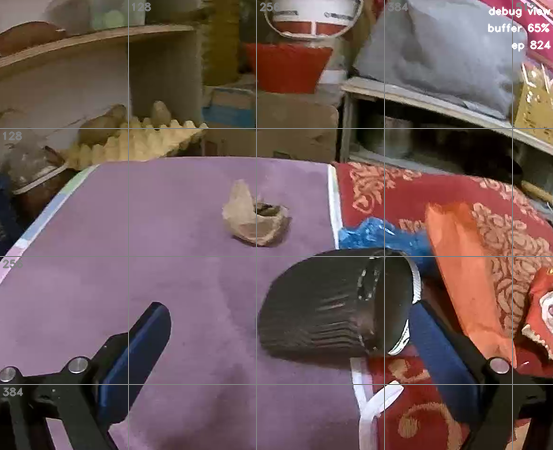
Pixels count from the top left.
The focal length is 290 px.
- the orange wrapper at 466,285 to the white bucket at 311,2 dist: 862 mm.
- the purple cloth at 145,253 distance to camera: 244 mm.
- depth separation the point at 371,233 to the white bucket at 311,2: 457 mm.
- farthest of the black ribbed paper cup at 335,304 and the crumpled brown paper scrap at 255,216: The crumpled brown paper scrap.
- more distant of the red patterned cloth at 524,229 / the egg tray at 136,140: The egg tray.
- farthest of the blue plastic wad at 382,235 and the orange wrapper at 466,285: The blue plastic wad.
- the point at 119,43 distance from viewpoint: 549 mm.
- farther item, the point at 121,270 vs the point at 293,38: The point at 293,38.
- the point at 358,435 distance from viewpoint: 127 mm.
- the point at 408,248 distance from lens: 217 mm.
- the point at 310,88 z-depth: 693 mm.
